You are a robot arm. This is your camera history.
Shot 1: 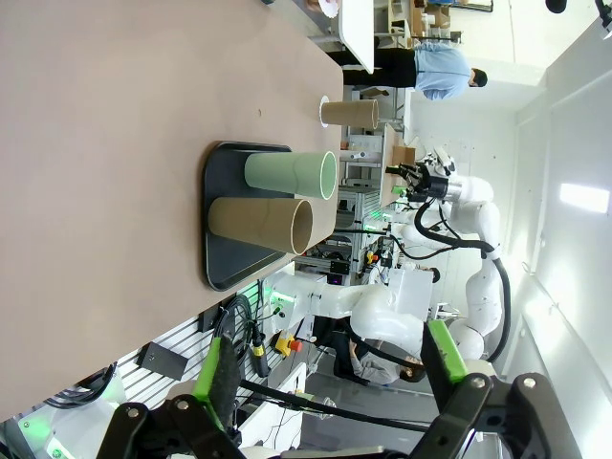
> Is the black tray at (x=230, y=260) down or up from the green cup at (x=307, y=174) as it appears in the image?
down
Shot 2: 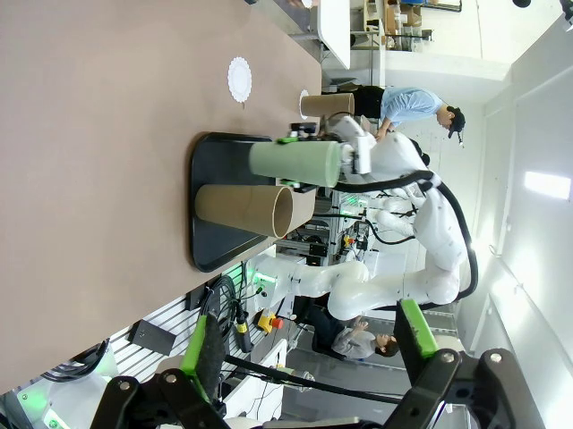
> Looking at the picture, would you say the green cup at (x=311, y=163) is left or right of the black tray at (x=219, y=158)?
right
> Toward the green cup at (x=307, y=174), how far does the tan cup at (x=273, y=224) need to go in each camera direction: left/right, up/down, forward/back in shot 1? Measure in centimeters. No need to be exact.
right by 5 / up by 9 / forward by 8
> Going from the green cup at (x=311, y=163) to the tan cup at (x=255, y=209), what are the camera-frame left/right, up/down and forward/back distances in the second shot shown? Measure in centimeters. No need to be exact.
left by 9 / down by 8 / back by 7
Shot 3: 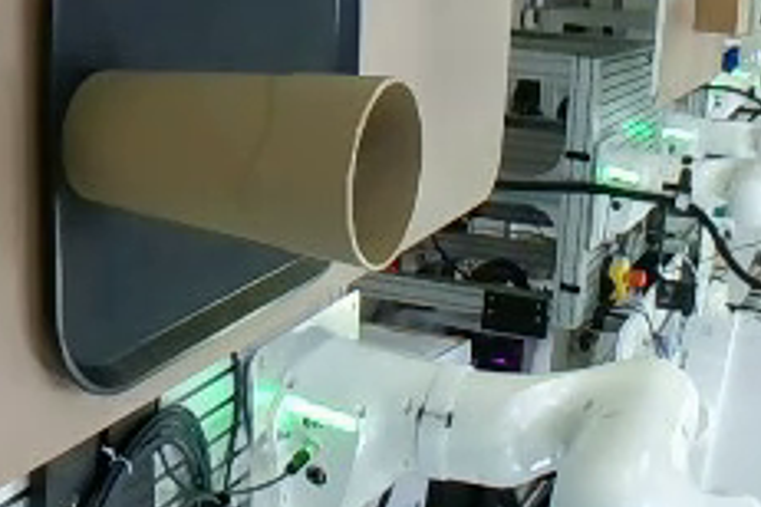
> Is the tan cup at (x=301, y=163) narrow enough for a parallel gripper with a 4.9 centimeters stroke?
No.
